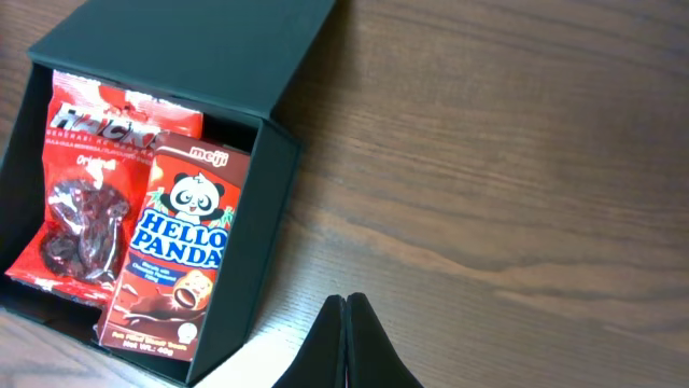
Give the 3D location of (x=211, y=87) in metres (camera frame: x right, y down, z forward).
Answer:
(-0.086, -0.069, 0.232)

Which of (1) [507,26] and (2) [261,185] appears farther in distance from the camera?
(1) [507,26]

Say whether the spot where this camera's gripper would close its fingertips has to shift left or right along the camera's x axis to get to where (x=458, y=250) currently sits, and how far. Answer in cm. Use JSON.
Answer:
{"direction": "right", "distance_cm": 9.1}

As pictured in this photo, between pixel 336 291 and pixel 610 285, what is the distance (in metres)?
0.20

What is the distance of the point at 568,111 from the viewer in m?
0.27

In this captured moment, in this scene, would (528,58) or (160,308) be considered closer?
(160,308)

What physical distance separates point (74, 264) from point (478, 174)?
0.31m

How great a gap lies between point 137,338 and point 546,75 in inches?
13.55

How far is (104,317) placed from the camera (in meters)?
0.21

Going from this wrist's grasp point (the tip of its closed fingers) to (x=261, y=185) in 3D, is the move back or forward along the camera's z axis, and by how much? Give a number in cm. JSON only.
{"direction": "forward", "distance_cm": 14.7}

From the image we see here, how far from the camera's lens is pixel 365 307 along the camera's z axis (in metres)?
0.08

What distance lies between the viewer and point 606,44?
26.4cm

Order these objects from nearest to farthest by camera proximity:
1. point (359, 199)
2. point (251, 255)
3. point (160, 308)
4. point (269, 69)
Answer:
point (160, 308)
point (269, 69)
point (251, 255)
point (359, 199)

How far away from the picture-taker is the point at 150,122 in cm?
26.6

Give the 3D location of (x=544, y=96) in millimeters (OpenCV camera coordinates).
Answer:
(158, -74, 269)

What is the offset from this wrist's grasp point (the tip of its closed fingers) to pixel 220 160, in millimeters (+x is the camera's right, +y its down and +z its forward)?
(-79, -56, 133)

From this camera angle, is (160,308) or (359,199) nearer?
(160,308)

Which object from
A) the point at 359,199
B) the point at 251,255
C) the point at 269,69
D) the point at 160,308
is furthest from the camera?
the point at 359,199

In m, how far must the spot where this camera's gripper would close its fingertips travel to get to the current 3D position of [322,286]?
0.20

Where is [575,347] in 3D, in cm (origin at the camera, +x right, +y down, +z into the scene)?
(17.1, 11.3, 25.2)

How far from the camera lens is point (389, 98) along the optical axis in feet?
0.95

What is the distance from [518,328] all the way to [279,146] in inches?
8.80

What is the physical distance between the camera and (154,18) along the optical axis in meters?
0.27

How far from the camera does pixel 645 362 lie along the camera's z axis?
0.801 feet

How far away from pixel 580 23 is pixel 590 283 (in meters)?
0.20

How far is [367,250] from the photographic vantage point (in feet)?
0.93

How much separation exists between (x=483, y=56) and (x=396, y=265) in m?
0.18
